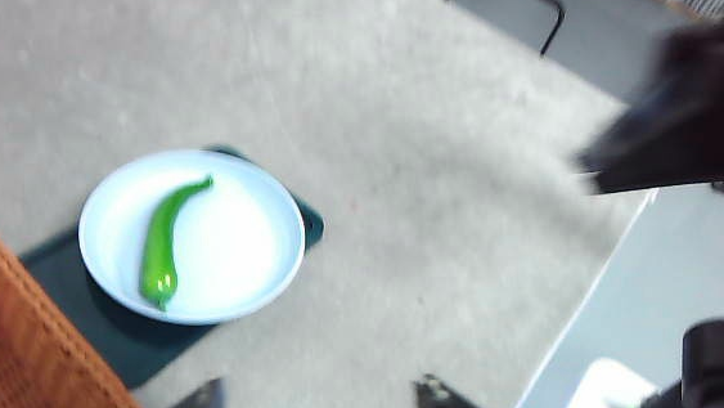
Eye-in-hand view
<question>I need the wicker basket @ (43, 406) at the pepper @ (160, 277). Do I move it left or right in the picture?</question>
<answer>Right.</answer>
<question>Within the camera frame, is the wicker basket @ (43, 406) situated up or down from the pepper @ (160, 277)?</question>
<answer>Down.</answer>
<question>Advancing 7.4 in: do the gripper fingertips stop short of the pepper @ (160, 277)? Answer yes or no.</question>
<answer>Yes.</answer>
